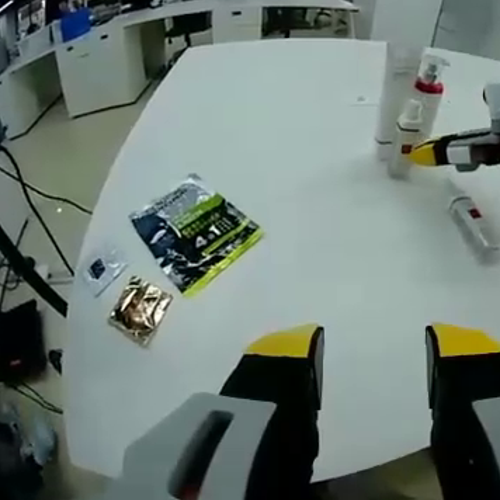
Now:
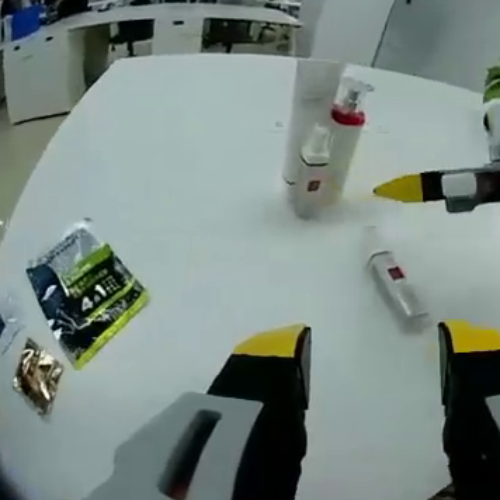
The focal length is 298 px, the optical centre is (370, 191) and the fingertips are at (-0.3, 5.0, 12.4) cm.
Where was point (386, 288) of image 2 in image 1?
[466, 226]
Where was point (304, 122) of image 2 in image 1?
[396, 93]
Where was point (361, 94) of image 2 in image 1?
[439, 68]
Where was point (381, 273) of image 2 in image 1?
[462, 214]
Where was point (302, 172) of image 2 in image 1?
[397, 137]
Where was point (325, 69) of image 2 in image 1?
[404, 48]
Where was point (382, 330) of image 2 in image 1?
[462, 263]
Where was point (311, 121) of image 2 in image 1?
[402, 92]
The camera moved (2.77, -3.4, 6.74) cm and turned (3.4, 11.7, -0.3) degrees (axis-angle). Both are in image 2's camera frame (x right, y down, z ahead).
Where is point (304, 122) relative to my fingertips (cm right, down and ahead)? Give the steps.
In image 1: (396, 93)
Lens distortion: too large to triangulate
Estimated depth ≈ 31.6 cm
Right of the camera ≈ -7.3 cm
Down from the camera ≈ -7.5 cm
Offset = (right, down, depth) - fingertips = (-7.3, -7.5, 31.6) - (-0.3, 5.0, 12.4) = (-7.0, -12.5, 19.2) cm
Between the fingers? no
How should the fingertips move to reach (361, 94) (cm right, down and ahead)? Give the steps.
In image 1: (439, 68)
Lens distortion: too large to triangulate
Estimated depth ≈ 33.6 cm
Right of the camera ≈ -1.0 cm
Down from the camera ≈ -11.3 cm
Offset = (right, down, depth) - fingertips = (-1.0, -11.3, 33.6) - (-0.3, 5.0, 12.4) = (-0.7, -16.3, 21.2) cm
Between the fingers? no
